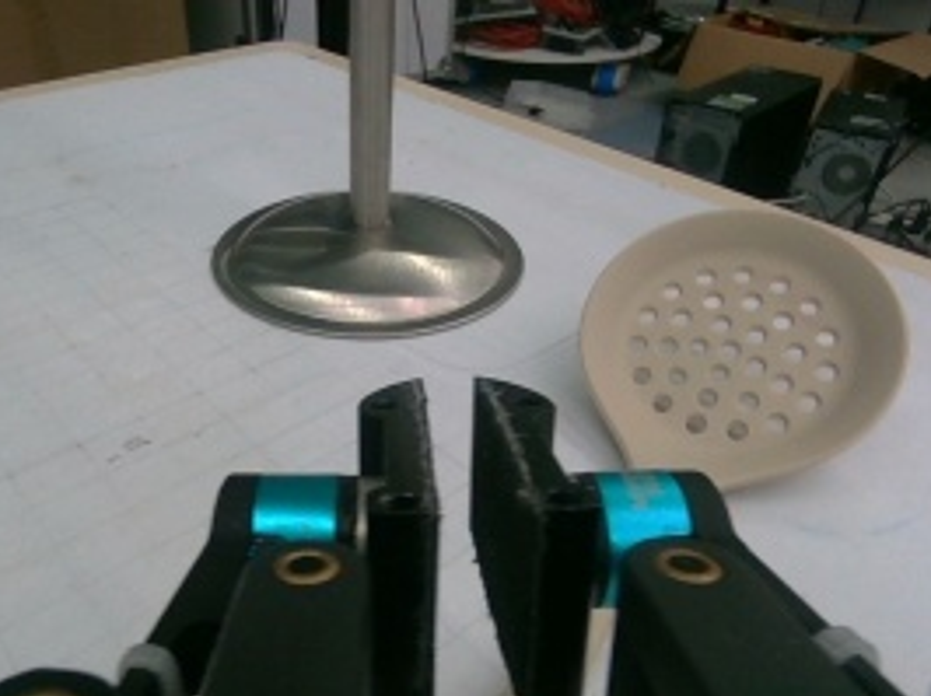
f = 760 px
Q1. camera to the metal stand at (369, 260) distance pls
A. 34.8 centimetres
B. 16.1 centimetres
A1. A

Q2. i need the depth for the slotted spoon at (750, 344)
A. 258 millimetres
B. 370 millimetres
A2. A

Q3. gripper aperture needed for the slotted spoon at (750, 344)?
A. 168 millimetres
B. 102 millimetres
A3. B

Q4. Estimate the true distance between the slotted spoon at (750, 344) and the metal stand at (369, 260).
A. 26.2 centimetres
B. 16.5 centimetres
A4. B

